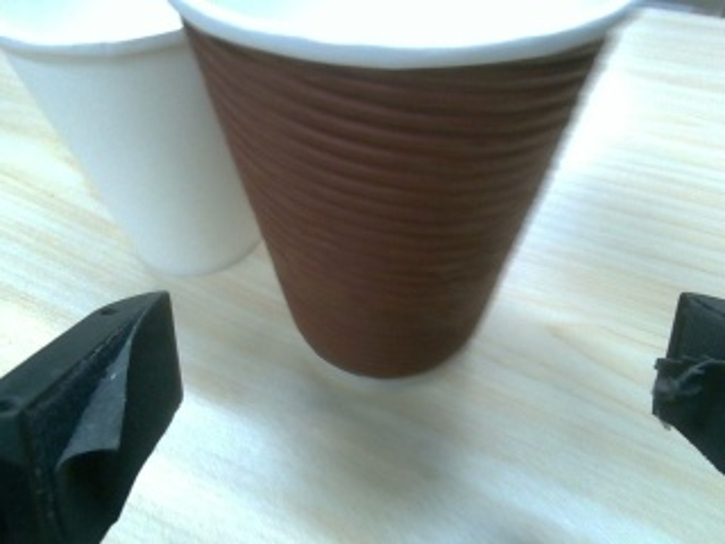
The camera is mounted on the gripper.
Relative to the camera, the surface at (374, 497) sits at a depth of 13 cm.
The surface at (195, 216) appears at a camera distance of 17 cm.
The distance from the camera to the surface at (352, 449) comes out to 14 cm.
The range from the camera to the surface at (714, 488) is 13 cm.
From where the picture was taken, the surface at (377, 425) is about 15 cm away.
Along the camera's viewing axis, the surface at (603, 89) is 27 cm out.
From where the picture was taken, the surface at (413, 159) is about 8 cm away.
